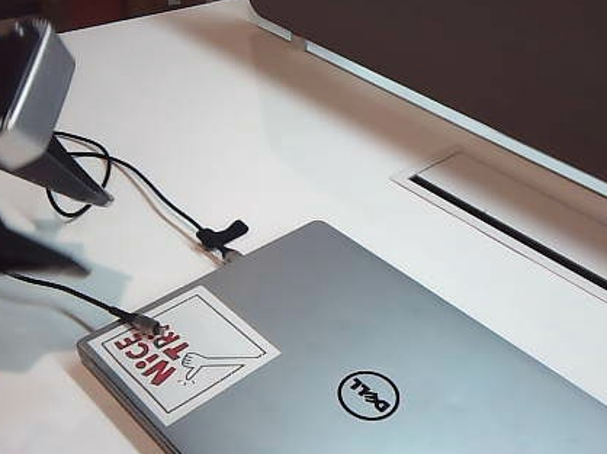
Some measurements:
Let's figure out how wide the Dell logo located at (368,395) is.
4.0 cm.
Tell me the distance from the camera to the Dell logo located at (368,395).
42.5 cm.
